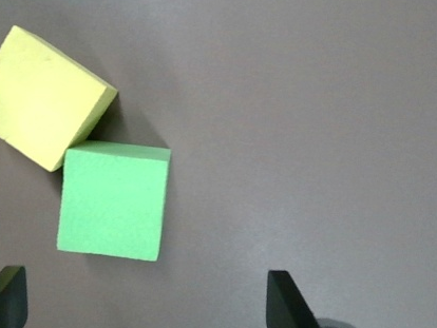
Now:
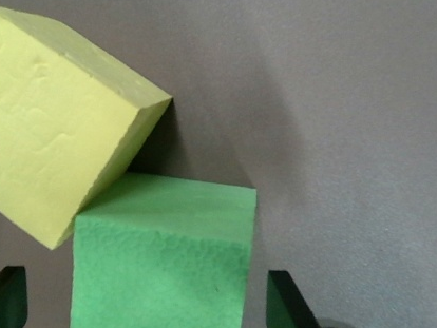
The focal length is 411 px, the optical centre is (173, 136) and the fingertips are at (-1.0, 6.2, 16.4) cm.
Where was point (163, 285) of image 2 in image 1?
[117, 189]
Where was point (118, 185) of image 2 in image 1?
[86, 142]
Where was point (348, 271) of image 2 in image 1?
[224, 196]
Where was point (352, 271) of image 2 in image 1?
[226, 196]
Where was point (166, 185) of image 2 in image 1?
[115, 144]
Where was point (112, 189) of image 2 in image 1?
[83, 142]
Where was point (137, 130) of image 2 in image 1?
[101, 104]
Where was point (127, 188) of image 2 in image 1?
[91, 143]
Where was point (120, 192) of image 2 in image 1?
[88, 144]
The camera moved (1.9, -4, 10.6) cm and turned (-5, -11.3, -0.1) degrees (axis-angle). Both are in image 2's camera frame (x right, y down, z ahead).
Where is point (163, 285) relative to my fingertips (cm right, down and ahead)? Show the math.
In image 1: (117, 189)
Lens distortion: small
With the camera's turn undone = (117, 189) rotated by (5, 11.3, 0.1) degrees = (199, 152)
Disparity in y = 152 - 285 = -133 px
Pixels from centre = 152 - 136 = 16 px
Depth = (focal length · move down - pixels from centre · move ahead) / disparity = (411 · (-4) - 16 · 10.6) / (-133) = (-1644 - 169.6) / (-133) = -1813.6 / (-133) = 13.6 cm
Right of the camera = (x - centre x) · depth / focal length = (163 - 173) · 13.6 / 411 = -0.3 cm
Down from the camera = (y - centre y) · depth / focal length = (285 - 136) · 13.6 / 411 = 4.9 cm
From the fingertips = (right, down, depth) - fingertips = (-0.3, 4.9, 13.6) - (-1.0, 6.2, 16.4) = (0.7, -1.3, -2.8) cm
Between the fingers? maybe
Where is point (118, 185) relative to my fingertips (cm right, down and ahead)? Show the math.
In image 1: (86, 142)
Lens distortion: small
With the camera's turn undone = (86, 142) rotated by (5, 11.3, 0.1) degrees = (168, 106)
Disparity in y = 106 - 185 = -79 px
Pixels from centre = 106 - 136 = -30 px
Depth = (focal length · move down - pixels from centre · move ahead) / disparity = (411 · (-4) - (-30) · 10.6) / (-79) = (-1644 - (-318)) / (-79) = -1326 / (-79) = 16.8 cm
Right of the camera = (x - centre x) · depth / focal length = (118 - 173) · 16.8 / 411 = -2.2 cm
Down from the camera = (y - centre y) · depth / focal length = (185 - 136) · 16.8 / 411 = 2.0 cm
From the fingertips = (right, down, depth) - fingertips = (-2.2, 2.0, 16.8) - (-1.0, 6.2, 16.4) = (-1.2, -4.2, 0.4) cm
Between the fingers? no
